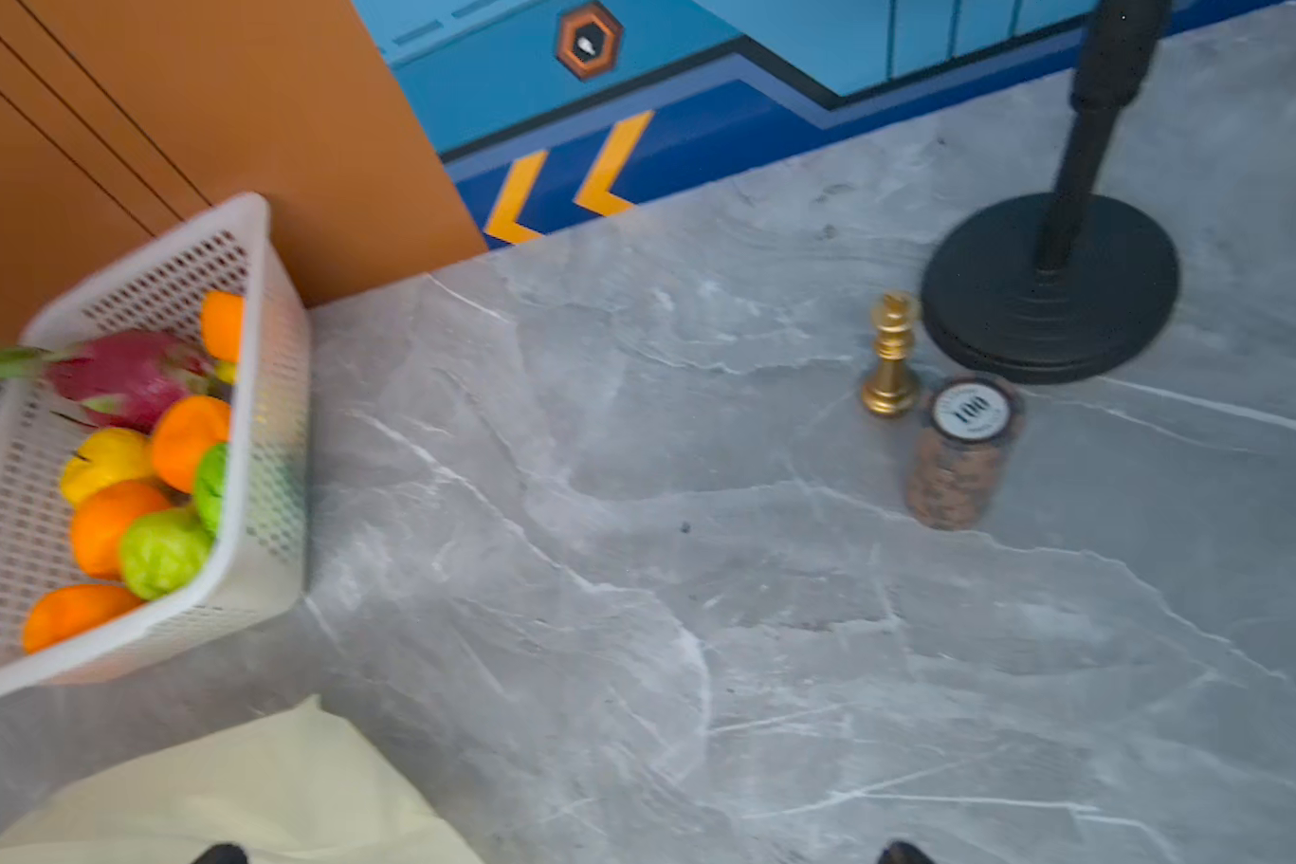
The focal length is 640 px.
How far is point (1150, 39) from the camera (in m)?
0.242
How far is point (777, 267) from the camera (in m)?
0.432
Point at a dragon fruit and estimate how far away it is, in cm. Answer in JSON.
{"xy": [128, 376], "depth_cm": 52.6}
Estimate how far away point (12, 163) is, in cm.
51.6
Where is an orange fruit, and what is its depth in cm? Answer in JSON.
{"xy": [197, 424], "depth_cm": 49.9}
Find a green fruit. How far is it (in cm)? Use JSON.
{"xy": [166, 546], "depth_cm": 44.3}
